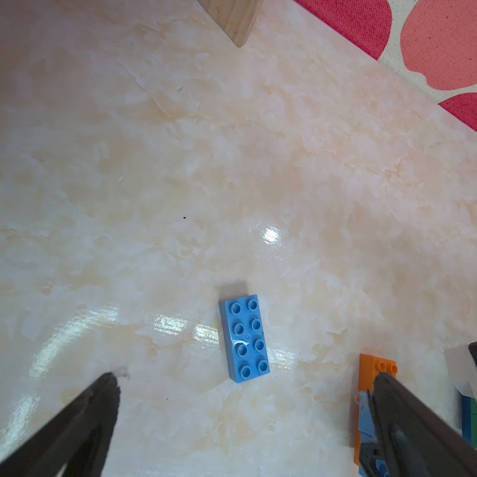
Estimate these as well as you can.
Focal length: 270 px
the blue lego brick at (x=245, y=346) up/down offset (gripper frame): down 4 inches
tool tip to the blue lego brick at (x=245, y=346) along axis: 4 inches
